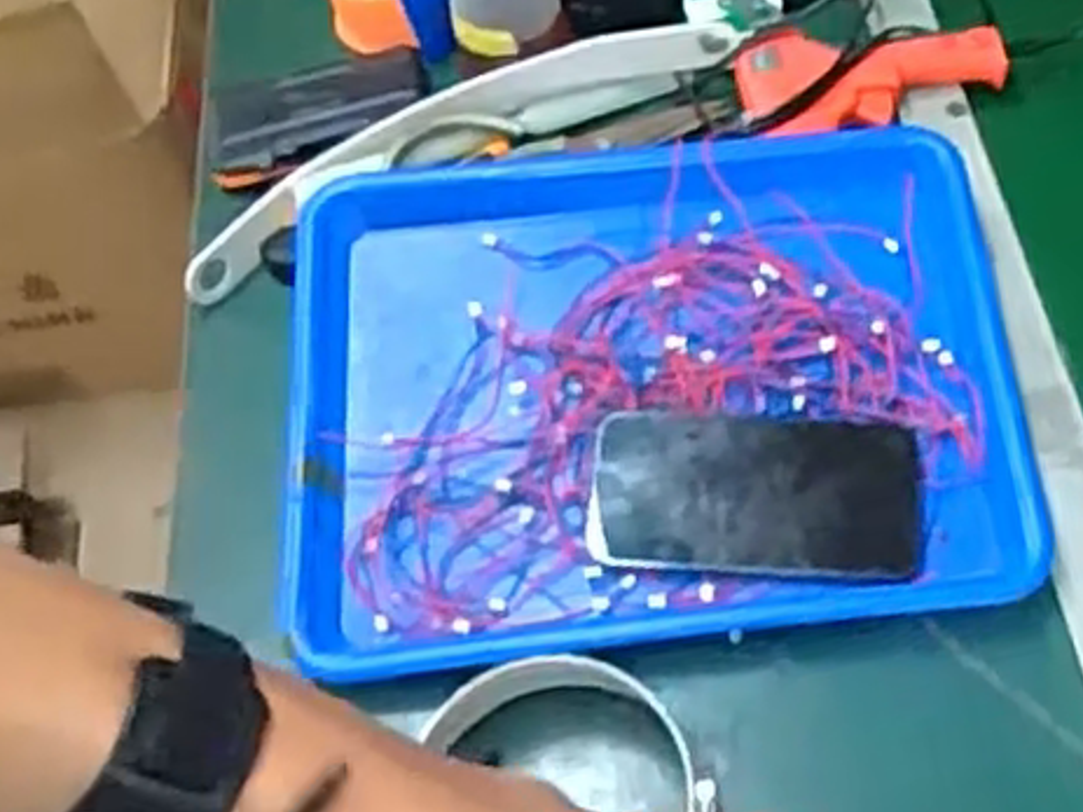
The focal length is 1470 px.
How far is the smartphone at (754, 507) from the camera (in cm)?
66.7
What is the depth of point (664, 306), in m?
0.682
